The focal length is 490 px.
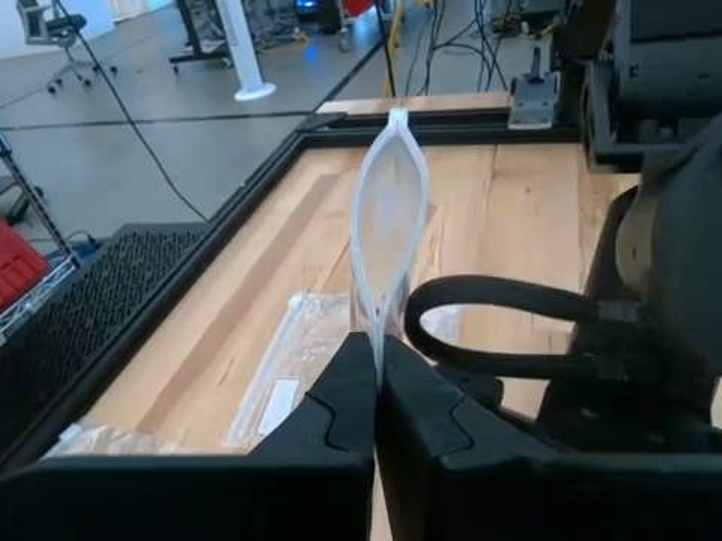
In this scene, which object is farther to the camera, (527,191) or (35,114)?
(35,114)

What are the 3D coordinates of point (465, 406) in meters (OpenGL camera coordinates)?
(0.015, -0.020, -0.072)

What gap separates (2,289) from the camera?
109.7cm

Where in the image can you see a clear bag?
(388, 212)

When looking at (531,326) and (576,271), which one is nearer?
(531,326)

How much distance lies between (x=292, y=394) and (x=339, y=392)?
30.2 cm

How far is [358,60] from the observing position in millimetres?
3740

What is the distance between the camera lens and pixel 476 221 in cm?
50.7

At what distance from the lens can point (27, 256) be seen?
1.154 meters

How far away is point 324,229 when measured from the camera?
1.781 ft

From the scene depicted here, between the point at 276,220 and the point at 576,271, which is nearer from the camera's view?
the point at 576,271

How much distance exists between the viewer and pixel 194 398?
375mm

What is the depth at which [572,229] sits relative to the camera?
0.475 meters

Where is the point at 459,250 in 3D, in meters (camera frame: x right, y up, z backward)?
(0.094, 0.019, -0.475)

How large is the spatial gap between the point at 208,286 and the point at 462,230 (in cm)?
26.5

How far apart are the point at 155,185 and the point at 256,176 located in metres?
2.209

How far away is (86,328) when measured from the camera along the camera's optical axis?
0.703m

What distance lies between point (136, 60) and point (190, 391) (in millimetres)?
5581
